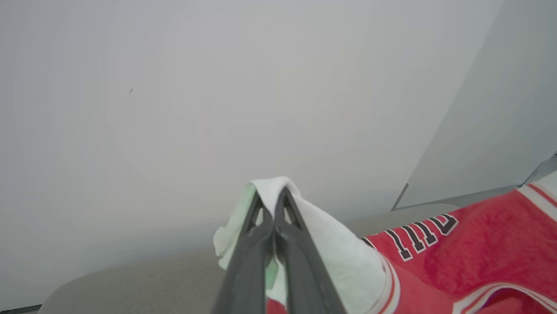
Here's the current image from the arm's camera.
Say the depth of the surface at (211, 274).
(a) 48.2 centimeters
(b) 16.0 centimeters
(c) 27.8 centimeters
a
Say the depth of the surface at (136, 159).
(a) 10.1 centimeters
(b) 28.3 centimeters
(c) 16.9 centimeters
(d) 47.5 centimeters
d
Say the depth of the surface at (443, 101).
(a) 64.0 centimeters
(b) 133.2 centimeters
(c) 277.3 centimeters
a
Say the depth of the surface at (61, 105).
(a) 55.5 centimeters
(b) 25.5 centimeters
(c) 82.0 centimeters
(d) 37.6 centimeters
d
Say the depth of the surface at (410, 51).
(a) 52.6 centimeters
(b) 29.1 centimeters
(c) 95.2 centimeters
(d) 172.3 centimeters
a
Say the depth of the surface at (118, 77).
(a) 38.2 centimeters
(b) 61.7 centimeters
a
